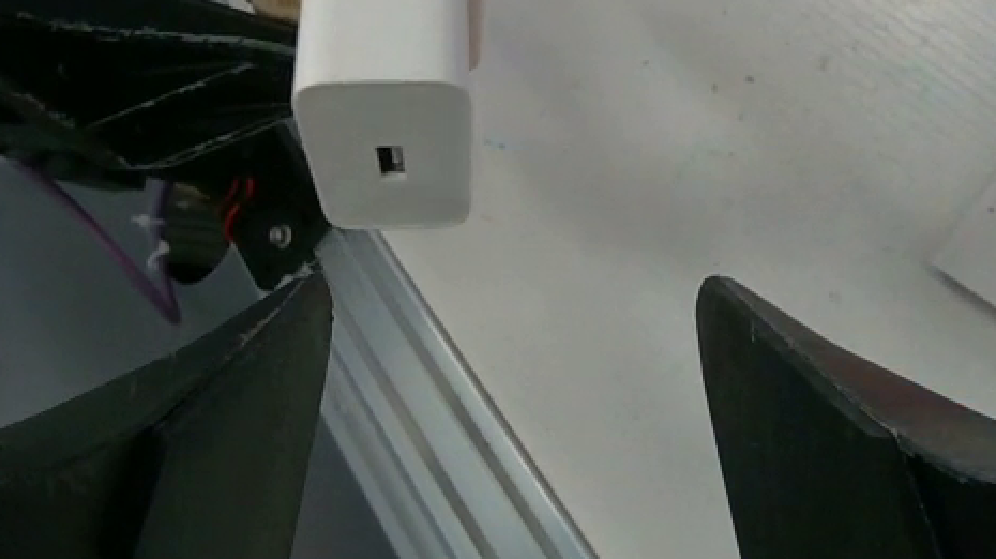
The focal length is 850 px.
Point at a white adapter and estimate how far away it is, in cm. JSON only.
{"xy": [382, 71], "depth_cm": 14.8}
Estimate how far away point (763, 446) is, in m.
0.108
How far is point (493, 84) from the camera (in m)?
0.425
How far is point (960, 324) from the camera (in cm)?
28.8
